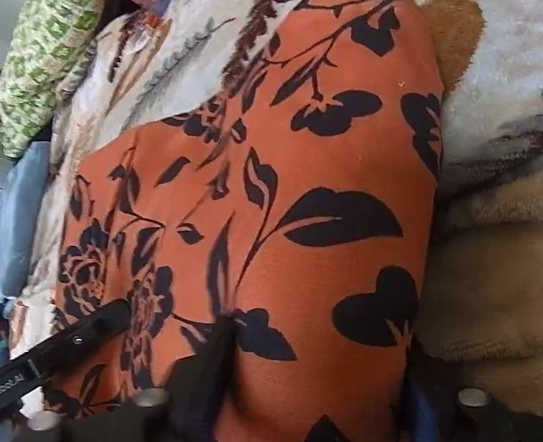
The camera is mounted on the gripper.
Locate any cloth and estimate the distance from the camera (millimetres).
<301, 160>, 120 millimetres
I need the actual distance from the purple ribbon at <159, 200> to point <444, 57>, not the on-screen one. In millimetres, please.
The camera can't see the purple ribbon from here.
